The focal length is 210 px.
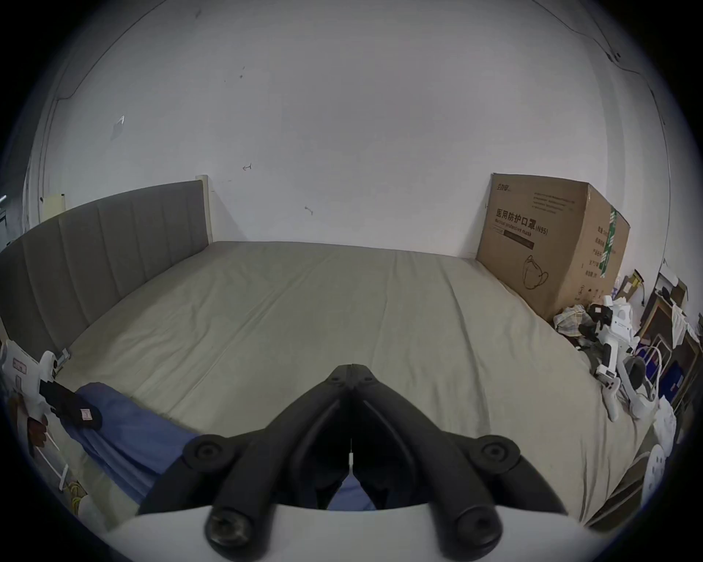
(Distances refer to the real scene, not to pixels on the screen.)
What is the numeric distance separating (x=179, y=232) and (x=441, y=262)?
121.2cm

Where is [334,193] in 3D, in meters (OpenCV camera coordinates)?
(-0.078, -0.412, 0.918)

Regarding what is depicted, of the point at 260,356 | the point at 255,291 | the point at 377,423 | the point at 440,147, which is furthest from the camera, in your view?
the point at 440,147

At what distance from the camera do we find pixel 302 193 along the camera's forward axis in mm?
919

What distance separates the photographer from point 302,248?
91.7cm

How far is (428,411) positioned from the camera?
26.7cm

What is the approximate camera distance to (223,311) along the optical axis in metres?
0.45

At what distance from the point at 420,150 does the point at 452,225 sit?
408 mm

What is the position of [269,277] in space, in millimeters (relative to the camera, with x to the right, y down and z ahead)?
(-264, -14, 641)

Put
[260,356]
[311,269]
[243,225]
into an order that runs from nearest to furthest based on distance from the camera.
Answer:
1. [260,356]
2. [311,269]
3. [243,225]

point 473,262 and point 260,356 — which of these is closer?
point 260,356

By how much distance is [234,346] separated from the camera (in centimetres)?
35.5

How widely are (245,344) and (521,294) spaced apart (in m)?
0.94

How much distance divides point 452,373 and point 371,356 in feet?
0.52

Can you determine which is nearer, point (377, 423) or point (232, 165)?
point (377, 423)

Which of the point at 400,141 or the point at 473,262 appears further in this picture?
the point at 473,262

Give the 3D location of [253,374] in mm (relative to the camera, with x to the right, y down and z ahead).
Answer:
(-167, 158, 307)

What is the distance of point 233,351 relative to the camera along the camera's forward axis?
13.53 inches

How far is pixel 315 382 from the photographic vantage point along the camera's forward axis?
31.1cm

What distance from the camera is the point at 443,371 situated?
343 mm

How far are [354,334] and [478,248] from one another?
956 millimetres

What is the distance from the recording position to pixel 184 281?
0.57 metres

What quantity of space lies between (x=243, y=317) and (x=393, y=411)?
45.8cm
